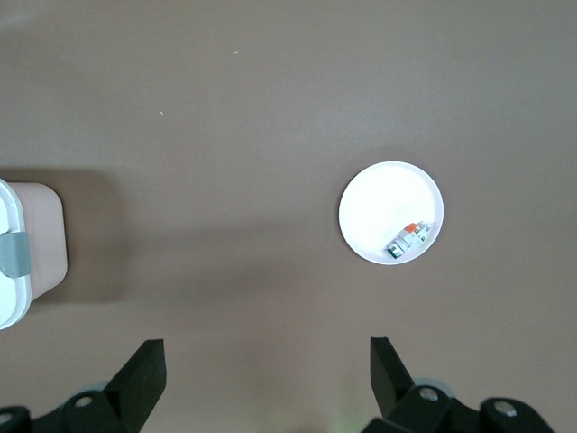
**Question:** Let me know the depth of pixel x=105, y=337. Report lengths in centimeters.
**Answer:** 68.2 cm

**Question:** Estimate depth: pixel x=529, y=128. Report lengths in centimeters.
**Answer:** 60.7 cm

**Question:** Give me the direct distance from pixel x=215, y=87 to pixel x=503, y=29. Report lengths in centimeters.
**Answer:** 50.1 cm

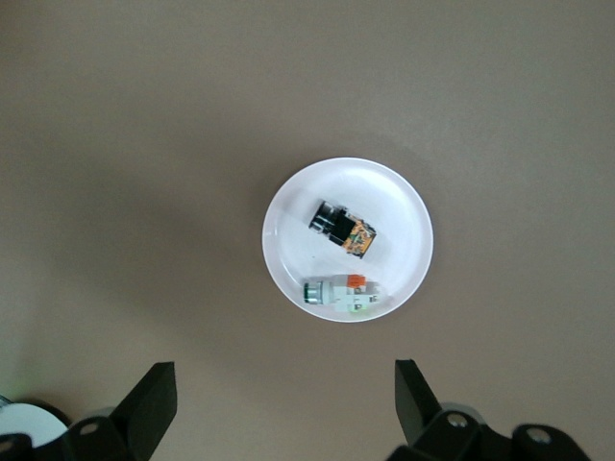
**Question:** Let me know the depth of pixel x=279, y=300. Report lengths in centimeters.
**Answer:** 44.9 cm

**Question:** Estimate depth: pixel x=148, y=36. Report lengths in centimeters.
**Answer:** 40.4 cm

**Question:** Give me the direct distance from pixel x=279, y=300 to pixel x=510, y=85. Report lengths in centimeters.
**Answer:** 33.9 cm

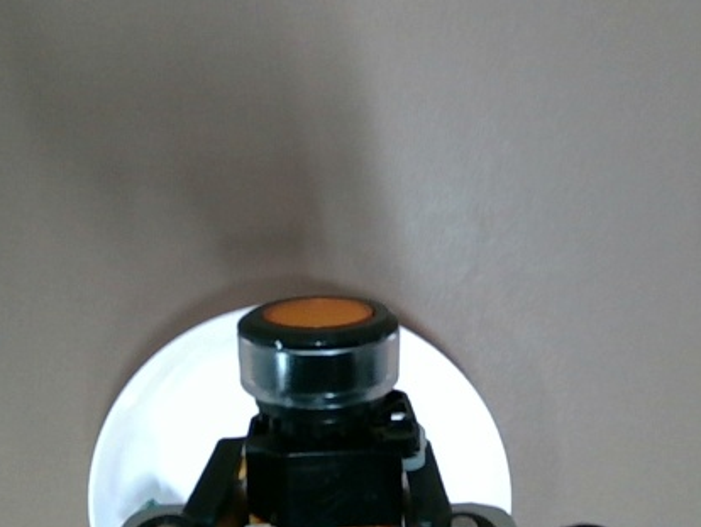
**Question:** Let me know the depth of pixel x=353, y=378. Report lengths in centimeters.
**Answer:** 13.2 cm

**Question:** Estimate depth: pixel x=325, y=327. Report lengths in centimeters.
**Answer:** 13.6 cm

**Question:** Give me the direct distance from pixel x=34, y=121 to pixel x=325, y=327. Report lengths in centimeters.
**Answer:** 20.6 cm

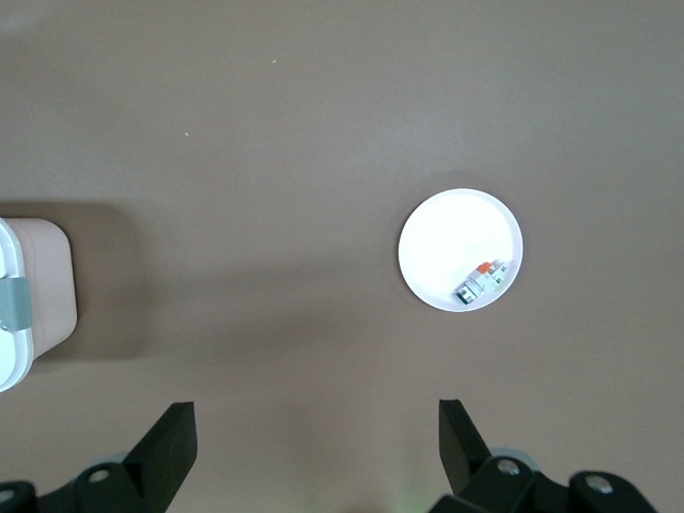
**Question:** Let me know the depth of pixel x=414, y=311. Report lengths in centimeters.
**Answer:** 64.7 cm

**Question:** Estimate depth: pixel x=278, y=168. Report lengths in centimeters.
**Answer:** 62.1 cm

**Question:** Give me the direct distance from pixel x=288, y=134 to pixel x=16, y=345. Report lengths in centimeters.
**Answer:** 44.9 cm

